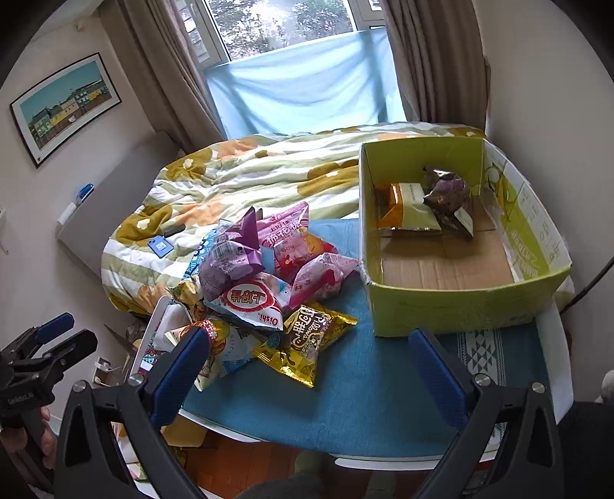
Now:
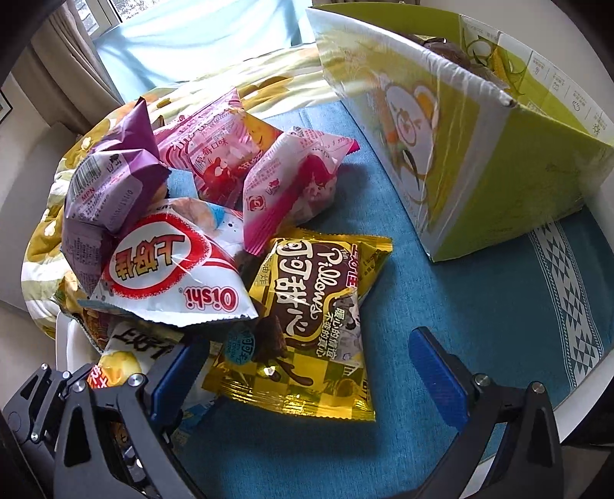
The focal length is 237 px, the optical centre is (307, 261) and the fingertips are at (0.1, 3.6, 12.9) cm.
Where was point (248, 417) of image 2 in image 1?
[262, 369]
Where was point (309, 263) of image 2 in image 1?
[310, 319]
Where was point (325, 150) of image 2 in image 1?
[338, 268]
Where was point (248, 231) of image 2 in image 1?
[291, 299]
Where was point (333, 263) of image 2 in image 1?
[319, 322]
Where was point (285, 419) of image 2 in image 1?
[278, 375]
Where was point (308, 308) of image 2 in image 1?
[303, 335]
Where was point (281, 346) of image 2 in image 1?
[288, 346]
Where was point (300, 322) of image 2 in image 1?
[298, 339]
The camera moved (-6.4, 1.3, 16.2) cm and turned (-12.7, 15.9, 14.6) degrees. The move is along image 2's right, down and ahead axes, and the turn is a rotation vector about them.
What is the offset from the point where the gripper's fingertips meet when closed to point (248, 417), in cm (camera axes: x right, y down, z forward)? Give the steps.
Match in image 1: (262, 369)
Lens distortion: too large to triangulate
Estimated depth ≈ 12.1 cm
Right of the camera ≈ -3.7 cm
Down from the camera ≈ 9.7 cm
Offset = (right, down, depth) − fingertips = (-3.7, 9.7, 12.1) − (0.1, 3.6, 12.9) = (-3.8, 6.1, -0.8) cm
Is that point where the fingertips would close? no
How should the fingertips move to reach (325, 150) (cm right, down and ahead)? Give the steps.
Match in image 1: (338, 268)
Lens distortion: too large to triangulate
Estimated depth ≈ 15.1 cm
Right of the camera ≈ 1.3 cm
Down from the camera ≈ -7.7 cm
Offset = (right, down, depth) − fingertips = (1.3, -7.7, 15.1) − (0.1, 3.6, 12.9) = (1.2, -11.3, 2.2) cm
Is that point where the fingertips would close? no
